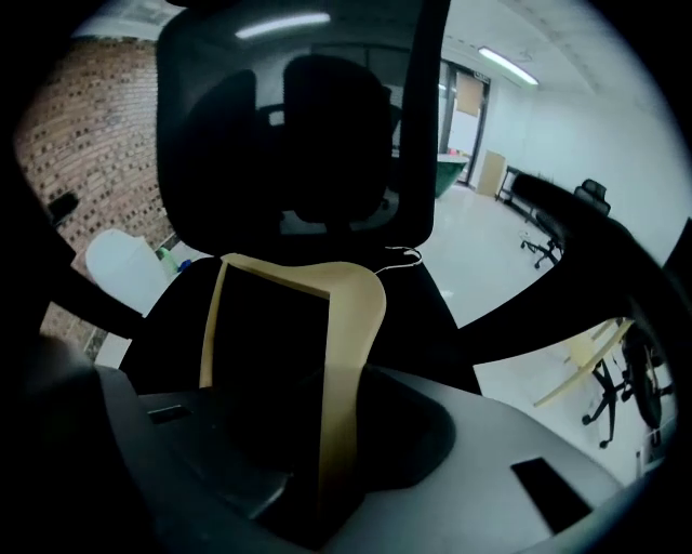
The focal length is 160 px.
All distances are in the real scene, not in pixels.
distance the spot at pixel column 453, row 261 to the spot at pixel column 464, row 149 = 18 feet
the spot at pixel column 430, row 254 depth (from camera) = 7 feet
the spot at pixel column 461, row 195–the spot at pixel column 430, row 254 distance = 12 feet
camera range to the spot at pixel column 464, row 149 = 14 feet
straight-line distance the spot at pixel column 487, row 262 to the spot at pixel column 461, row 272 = 2 feet
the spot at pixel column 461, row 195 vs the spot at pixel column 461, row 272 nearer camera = the spot at pixel column 461, row 272
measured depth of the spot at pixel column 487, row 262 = 6 feet
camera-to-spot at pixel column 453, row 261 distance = 6 feet
